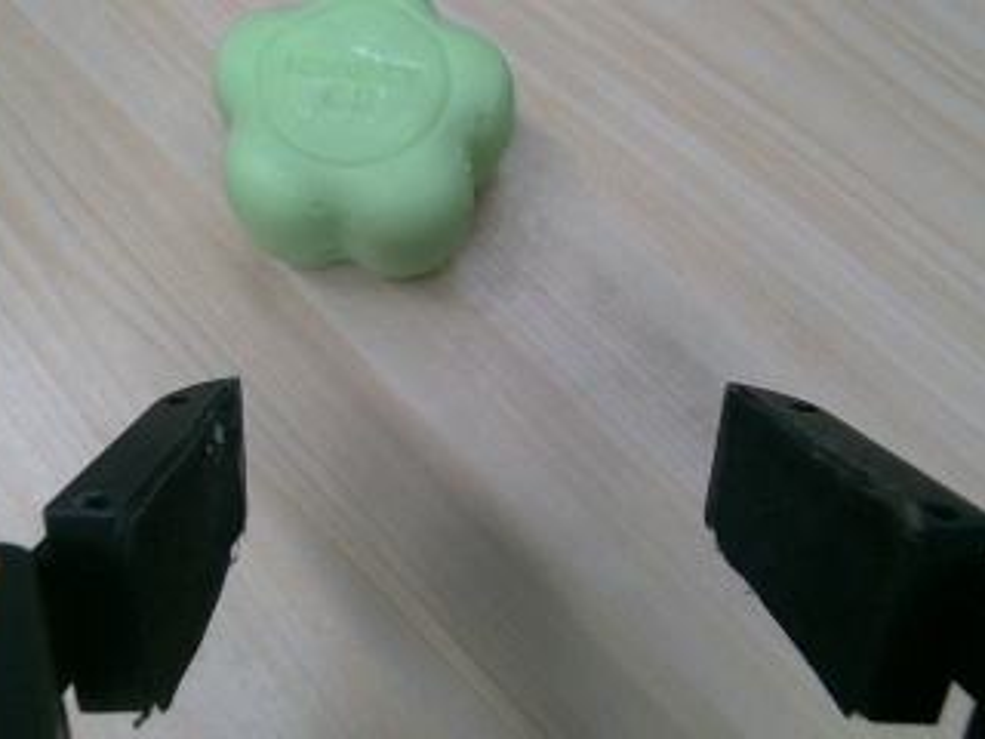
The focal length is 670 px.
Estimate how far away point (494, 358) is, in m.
0.157
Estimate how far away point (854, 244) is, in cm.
16.3
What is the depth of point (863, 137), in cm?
16.5
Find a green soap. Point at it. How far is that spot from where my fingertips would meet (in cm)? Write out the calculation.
Where the fingertips would meet: pixel (464, 408), depth ≈ 11.2 cm
Green soap: pixel (364, 90), depth ≈ 13.2 cm
Forward = object depth - fingertip depth = 13.2 - 11.2 = 2.0 cm
Right of the fingertips ≈ -1.8 cm
Down from the fingertips ≈ -6.1 cm
Straight-line distance = √(forward² + right² + down²) = √(2.0² + (-1.8)² + (-6.1)²) = 6.7 cm
